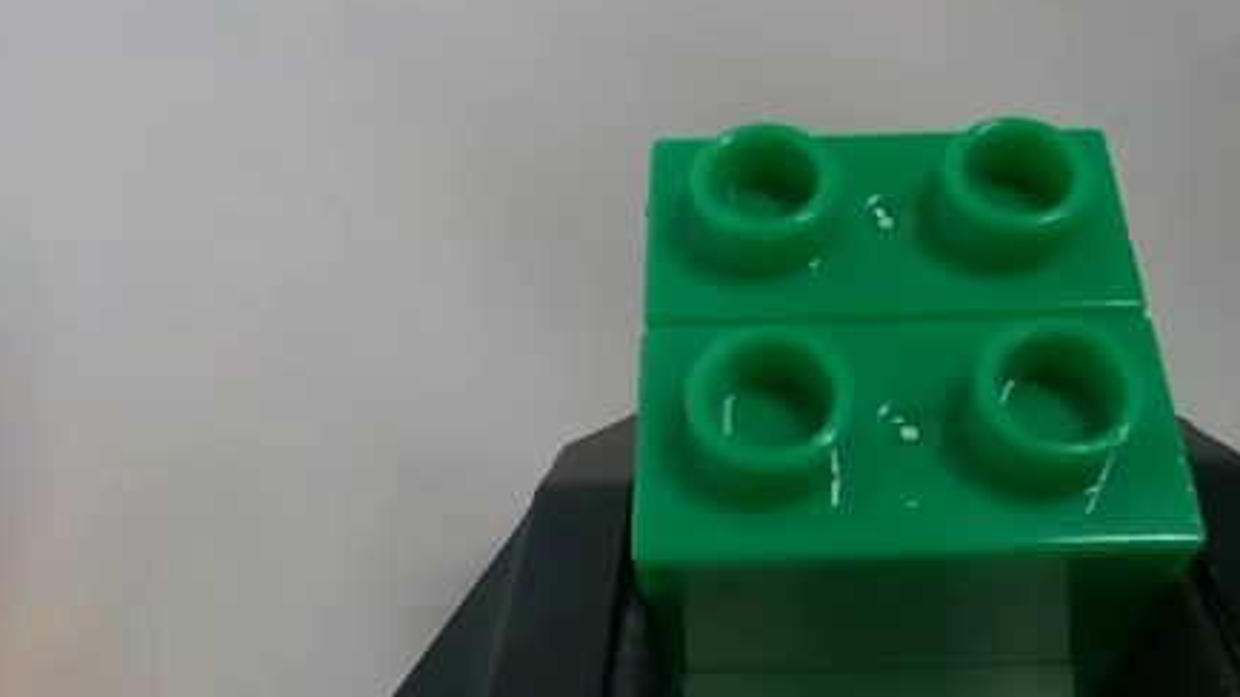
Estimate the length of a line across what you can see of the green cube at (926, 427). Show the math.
True size ≈ 3.4 cm
Opposite edges: (641, 434), (1175, 421)
Size in pixels = √((1175 − 641)² + (434 − 421)²) = 534 px
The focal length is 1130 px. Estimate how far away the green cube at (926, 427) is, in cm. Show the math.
Depth = focal length × true size / size in pixels = 1130 × 3.4 / 534 = 7.2 cm
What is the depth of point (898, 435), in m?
0.071
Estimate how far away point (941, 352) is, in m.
0.075
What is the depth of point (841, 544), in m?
0.068
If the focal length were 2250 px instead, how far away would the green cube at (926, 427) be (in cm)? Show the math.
Depth = focal length × true size / size in pixels = 2250 × 3.4 / 534 = 14.3 cm
